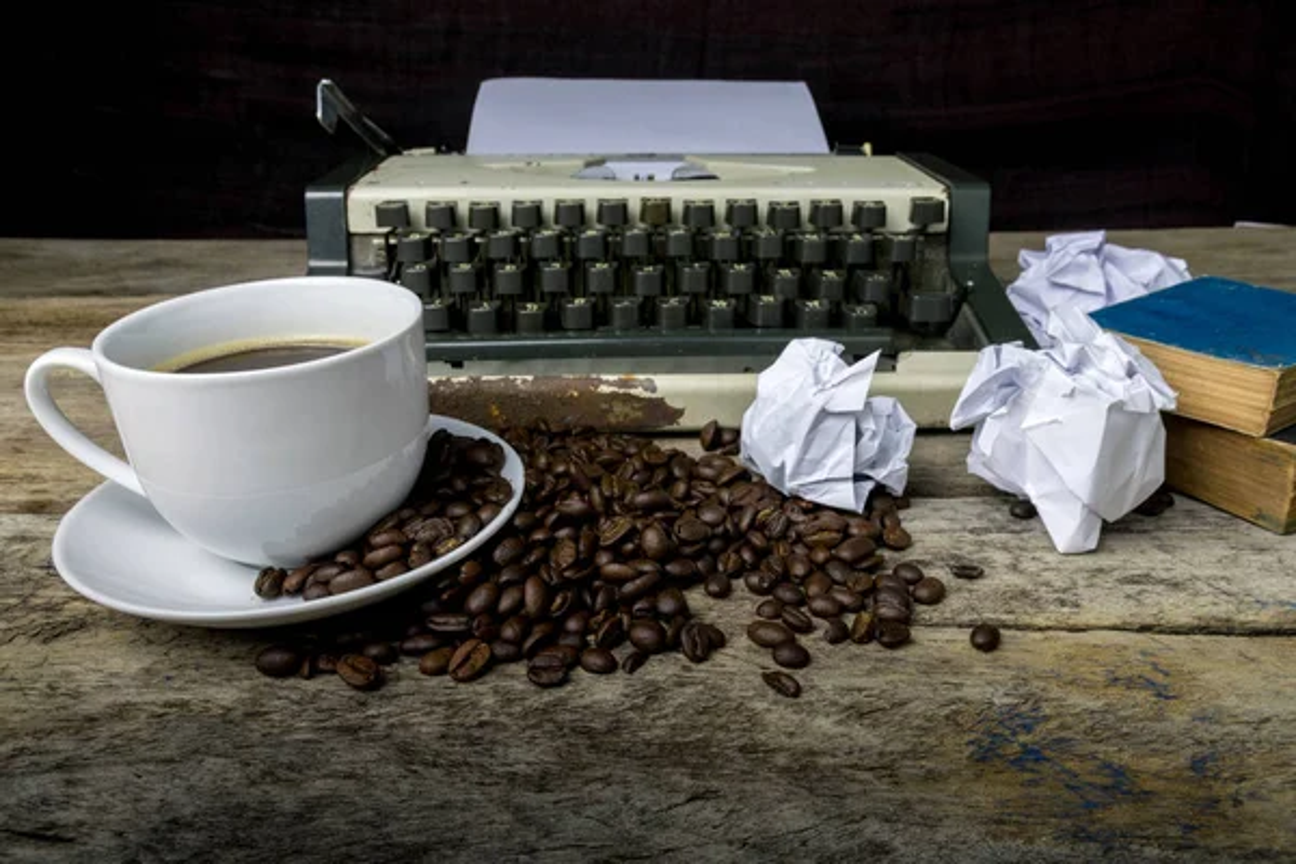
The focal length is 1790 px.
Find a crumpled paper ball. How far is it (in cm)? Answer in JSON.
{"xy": [1068, 426], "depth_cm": 63.7}
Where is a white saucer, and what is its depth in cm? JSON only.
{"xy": [206, 582], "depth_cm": 58.7}
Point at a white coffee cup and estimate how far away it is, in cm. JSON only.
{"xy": [260, 420], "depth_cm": 55.2}
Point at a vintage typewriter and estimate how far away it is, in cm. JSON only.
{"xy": [668, 271], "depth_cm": 82.6}
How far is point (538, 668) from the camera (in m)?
0.566
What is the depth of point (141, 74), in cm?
114.1
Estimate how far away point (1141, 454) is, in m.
0.639
